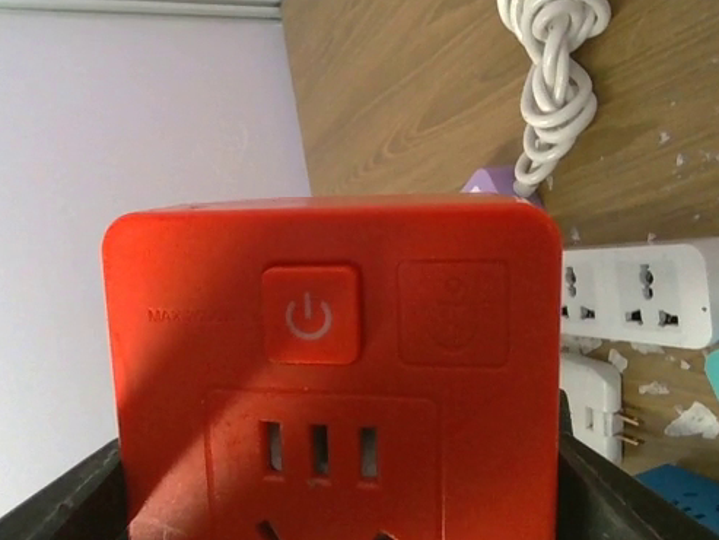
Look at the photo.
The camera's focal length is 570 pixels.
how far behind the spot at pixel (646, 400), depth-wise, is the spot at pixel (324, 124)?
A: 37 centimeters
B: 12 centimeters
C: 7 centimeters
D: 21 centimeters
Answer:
A: 37 centimeters
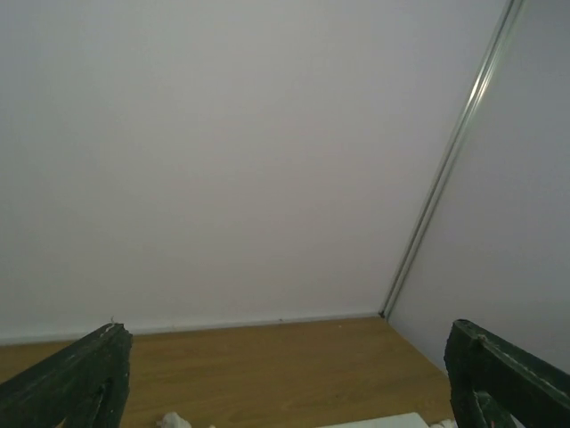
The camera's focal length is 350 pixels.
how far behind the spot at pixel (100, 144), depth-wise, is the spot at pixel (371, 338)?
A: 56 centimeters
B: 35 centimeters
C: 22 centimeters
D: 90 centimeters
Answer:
B: 35 centimeters
